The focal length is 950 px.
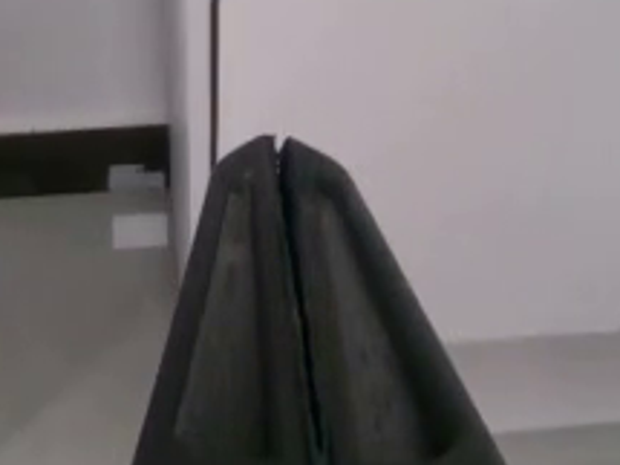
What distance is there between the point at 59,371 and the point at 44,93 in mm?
216

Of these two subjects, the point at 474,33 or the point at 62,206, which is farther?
the point at 62,206

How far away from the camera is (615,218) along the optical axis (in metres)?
0.498

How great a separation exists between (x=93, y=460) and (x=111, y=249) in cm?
18.5

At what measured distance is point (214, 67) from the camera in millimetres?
389

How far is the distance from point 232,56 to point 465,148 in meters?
0.123

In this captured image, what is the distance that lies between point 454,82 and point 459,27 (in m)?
0.030

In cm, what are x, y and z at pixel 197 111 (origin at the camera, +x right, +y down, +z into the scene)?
(-5.0, -5.3, 40.6)

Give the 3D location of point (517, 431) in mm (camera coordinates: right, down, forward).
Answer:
(146, 142, 698)

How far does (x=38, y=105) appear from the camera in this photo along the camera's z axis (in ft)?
2.397

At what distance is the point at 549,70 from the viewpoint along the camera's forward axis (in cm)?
41.1

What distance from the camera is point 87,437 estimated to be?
66.0 cm

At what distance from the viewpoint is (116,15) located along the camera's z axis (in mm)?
681

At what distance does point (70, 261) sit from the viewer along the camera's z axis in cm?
75.1

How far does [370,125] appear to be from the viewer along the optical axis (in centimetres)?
42.3

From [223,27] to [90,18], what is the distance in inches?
13.46

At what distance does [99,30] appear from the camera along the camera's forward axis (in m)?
0.687

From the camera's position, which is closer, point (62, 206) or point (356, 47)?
point (356, 47)

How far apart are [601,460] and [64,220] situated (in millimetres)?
452

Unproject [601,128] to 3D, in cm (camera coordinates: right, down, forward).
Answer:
(13.1, -4.8, 44.4)
